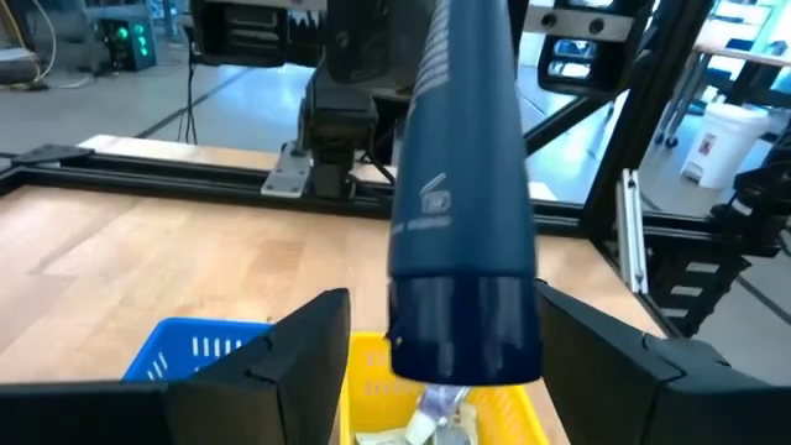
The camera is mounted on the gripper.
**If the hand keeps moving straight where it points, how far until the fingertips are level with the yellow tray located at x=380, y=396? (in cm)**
About 12.9cm.

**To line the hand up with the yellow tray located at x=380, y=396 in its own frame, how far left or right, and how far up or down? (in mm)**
Go 24mm left and 154mm down.

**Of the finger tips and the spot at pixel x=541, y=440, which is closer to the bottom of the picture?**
The spot at pixel x=541, y=440 is nearer the bottom of the picture than the finger tips.

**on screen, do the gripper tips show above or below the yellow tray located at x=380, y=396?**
The gripper tips appear above the yellow tray located at x=380, y=396 in the photo.

